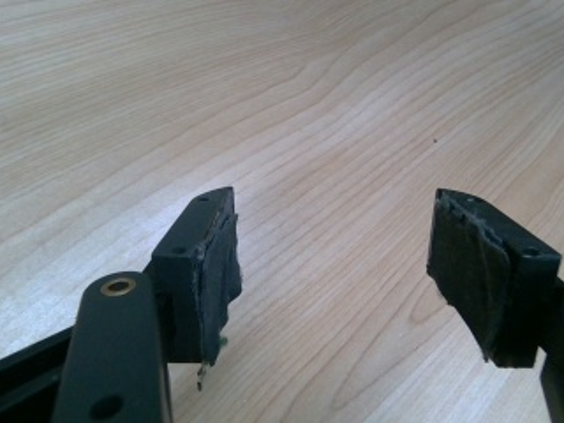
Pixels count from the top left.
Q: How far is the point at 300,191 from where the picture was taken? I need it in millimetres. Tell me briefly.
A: Measured from the camera, the point at 300,191 is 174 mm away.
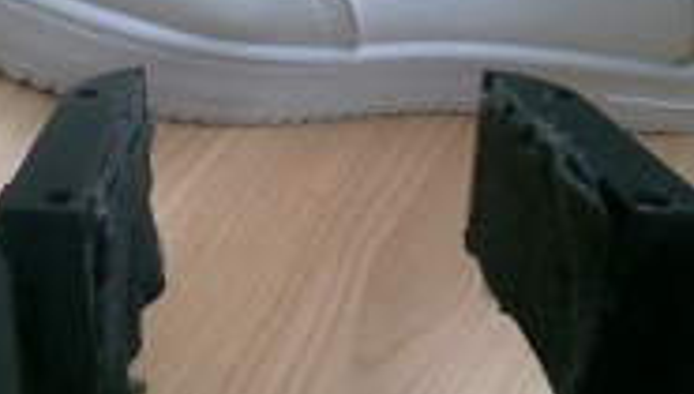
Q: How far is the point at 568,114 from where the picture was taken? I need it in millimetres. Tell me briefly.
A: Measured from the camera, the point at 568,114 is 95 mm away.
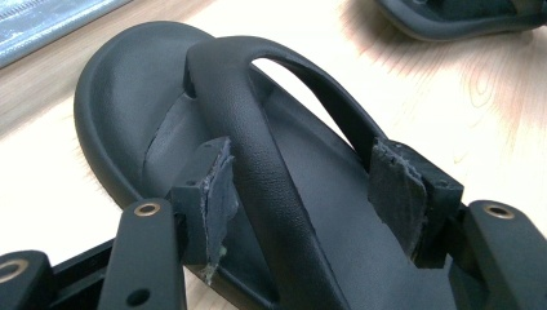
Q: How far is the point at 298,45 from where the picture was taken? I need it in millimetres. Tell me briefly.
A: Measured from the camera, the point at 298,45 is 230 mm away.
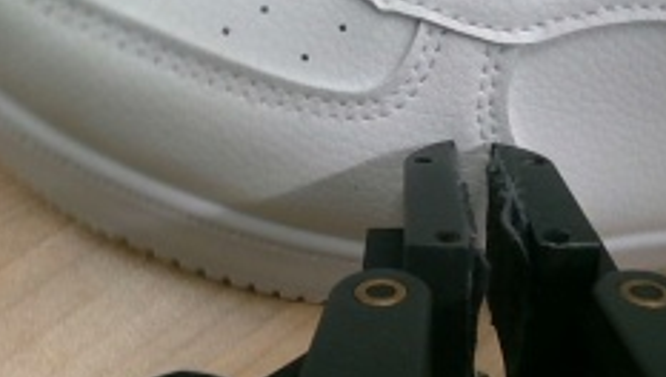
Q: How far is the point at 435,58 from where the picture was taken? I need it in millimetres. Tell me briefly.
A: Measured from the camera, the point at 435,58 is 105 mm away.
